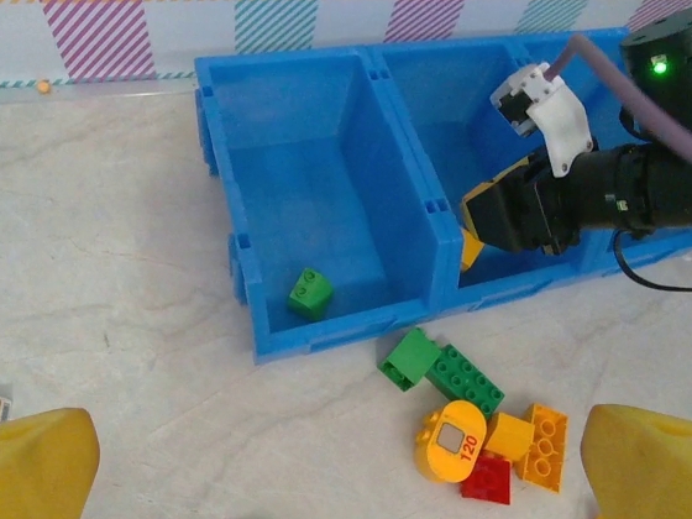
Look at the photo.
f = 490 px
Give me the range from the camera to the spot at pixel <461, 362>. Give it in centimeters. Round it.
About 42 centimeters
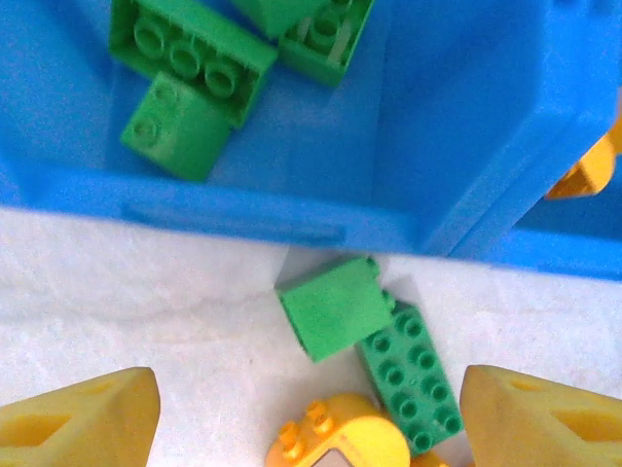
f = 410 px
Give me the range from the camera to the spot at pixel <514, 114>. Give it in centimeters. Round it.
About 10 centimeters
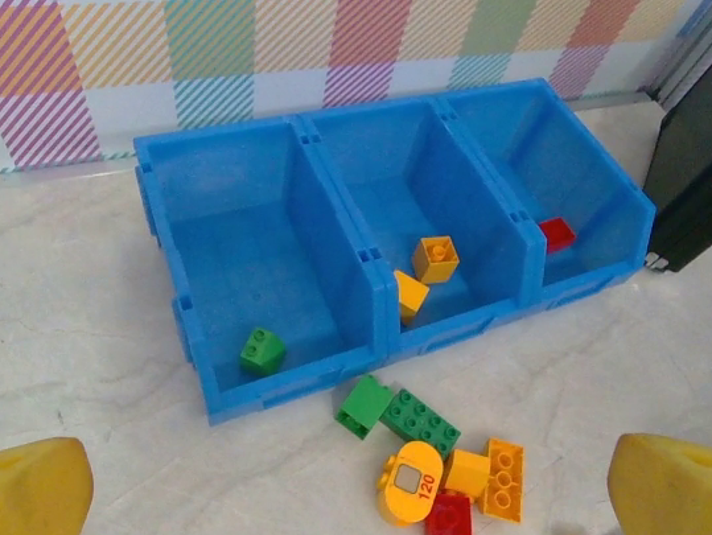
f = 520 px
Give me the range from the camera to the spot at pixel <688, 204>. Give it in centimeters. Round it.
About 53 centimeters
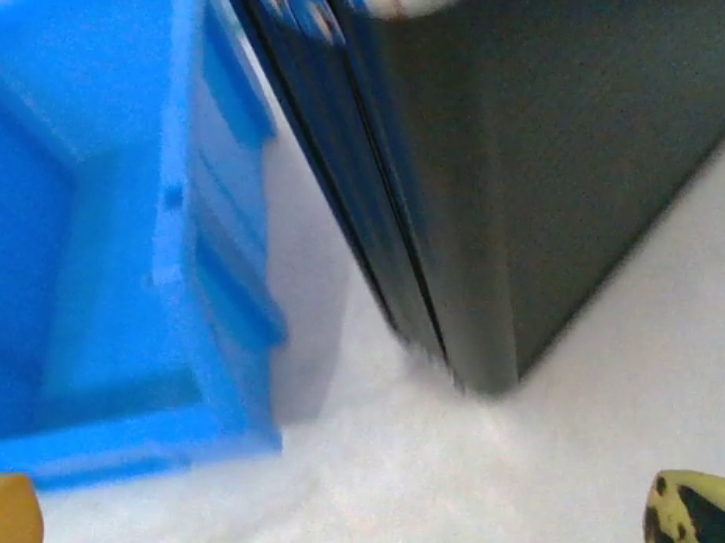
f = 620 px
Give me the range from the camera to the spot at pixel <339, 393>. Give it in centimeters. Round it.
About 28 centimeters
